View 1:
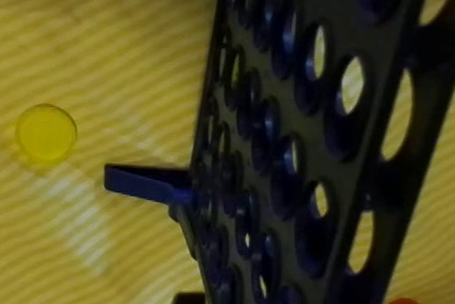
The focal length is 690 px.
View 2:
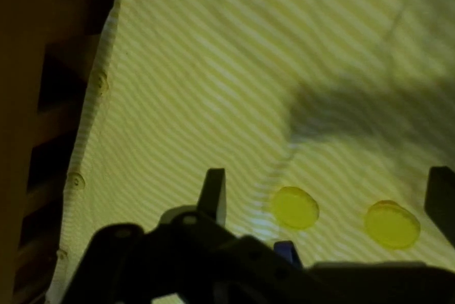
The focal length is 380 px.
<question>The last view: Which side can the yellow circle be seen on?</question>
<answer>Right</answer>
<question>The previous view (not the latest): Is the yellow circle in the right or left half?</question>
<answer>Left</answer>
